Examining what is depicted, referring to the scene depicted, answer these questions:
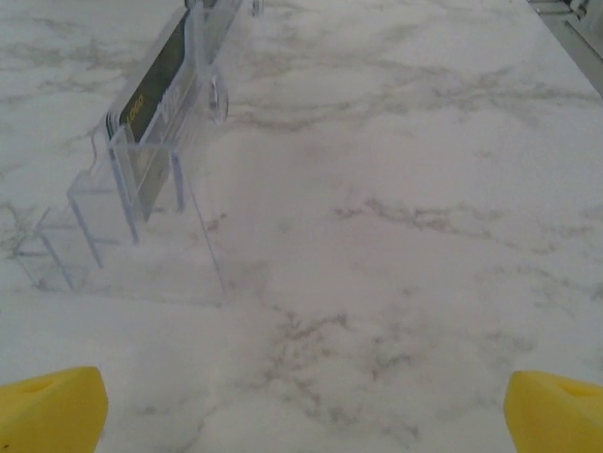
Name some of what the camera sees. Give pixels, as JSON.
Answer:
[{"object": "clear stand", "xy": [143, 204]}]

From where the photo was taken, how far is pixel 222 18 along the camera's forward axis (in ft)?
0.750

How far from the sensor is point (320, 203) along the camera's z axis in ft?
0.785

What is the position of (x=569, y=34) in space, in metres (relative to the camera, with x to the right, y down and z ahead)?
(0.266, -0.190, 0.402)

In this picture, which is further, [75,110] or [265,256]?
[75,110]

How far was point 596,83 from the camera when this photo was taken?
344mm

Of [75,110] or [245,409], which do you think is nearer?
[245,409]

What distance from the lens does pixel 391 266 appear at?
8.28 inches

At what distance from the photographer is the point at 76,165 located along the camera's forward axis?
0.268 metres

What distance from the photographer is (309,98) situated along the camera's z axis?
31.0 centimetres

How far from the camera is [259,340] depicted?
0.186 meters

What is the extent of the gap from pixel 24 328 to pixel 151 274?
0.063 metres

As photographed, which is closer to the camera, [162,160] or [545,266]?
[162,160]

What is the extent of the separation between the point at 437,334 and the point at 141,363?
0.135 meters

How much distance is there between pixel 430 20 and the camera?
38.9 cm

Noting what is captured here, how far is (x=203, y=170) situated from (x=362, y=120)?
117 millimetres

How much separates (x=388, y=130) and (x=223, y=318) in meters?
0.172

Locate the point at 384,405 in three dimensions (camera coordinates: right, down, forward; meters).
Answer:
(0.035, 0.074, 0.166)
